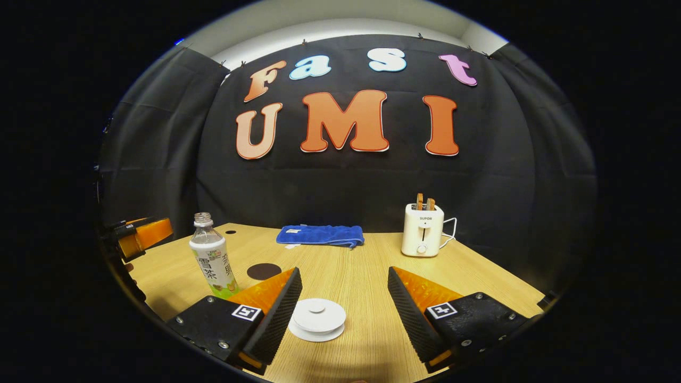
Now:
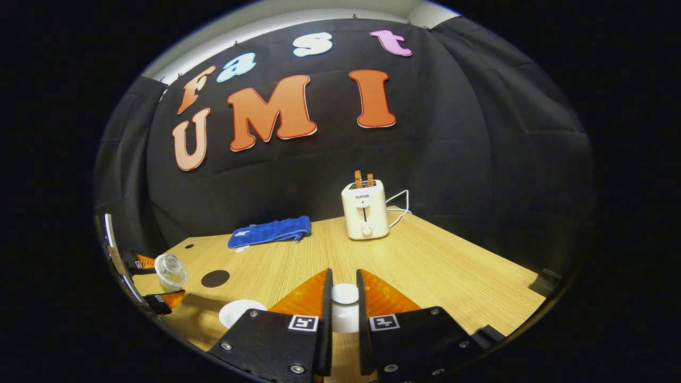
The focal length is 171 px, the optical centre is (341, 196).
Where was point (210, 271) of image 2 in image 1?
[258, 263]
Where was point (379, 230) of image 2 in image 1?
[432, 250]
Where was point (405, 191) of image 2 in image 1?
[453, 219]
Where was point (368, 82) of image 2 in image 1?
[439, 109]
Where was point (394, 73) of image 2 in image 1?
[461, 103]
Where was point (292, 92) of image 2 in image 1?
[370, 107]
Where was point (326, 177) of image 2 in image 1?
[386, 194]
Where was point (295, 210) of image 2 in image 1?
[347, 219]
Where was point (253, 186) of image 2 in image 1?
[315, 189]
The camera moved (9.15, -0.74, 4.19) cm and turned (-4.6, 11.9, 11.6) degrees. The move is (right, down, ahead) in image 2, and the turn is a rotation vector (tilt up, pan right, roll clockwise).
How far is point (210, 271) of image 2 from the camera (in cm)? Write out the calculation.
In image 1: (258, 263)
Lens distortion: too large to triangulate
Depth by eye ≈ 32.6 cm
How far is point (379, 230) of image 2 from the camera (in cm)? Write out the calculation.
In image 1: (432, 250)
Lens distortion: too large to triangulate
Depth by eye ≈ 43.0 cm
